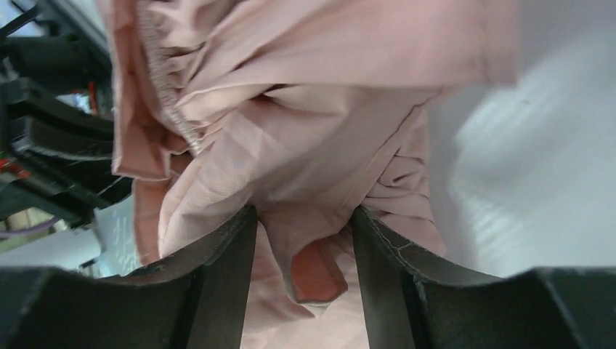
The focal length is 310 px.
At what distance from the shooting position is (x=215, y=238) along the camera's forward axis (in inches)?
3.97

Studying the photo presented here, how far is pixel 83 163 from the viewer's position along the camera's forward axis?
228mm

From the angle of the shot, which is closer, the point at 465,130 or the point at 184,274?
the point at 184,274

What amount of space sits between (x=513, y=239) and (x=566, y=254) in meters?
0.020

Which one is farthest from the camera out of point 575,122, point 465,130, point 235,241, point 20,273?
point 465,130

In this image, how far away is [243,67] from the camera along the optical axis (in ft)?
0.439

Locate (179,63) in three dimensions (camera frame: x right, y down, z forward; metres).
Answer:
(-0.062, -0.055, 0.153)

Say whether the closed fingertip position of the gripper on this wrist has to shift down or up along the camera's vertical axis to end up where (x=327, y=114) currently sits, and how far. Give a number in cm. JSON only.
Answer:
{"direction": "up", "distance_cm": 4.1}

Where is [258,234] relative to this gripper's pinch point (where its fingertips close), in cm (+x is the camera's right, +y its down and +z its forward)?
(-2.2, 1.2, 0.3)

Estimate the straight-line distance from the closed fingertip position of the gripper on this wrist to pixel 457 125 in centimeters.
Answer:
8.6

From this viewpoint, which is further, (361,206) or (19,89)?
(19,89)

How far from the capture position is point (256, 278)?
0.155 m

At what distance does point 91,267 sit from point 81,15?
21.02 inches

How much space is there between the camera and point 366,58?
0.121m

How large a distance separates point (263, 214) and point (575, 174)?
0.446ft

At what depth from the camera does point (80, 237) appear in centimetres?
55.9

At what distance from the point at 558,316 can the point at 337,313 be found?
0.483 feet

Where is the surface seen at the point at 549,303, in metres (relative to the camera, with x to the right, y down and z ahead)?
(0.026, 0.014, 0.033)

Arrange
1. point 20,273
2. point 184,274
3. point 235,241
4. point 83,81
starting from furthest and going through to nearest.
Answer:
point 83,81 → point 235,241 → point 184,274 → point 20,273

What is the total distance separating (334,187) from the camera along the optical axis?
142 mm

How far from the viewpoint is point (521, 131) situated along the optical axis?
13.8 centimetres

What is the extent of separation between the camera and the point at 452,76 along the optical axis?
12.6 centimetres

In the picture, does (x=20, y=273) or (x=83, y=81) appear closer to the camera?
(x=20, y=273)

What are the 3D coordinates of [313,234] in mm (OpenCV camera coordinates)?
(3, 27, 142)

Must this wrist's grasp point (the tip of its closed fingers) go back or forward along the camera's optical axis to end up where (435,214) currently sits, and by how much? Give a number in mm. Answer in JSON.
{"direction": "forward", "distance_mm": 24}

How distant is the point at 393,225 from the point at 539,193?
0.218 feet

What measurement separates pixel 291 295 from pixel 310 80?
3.69 inches
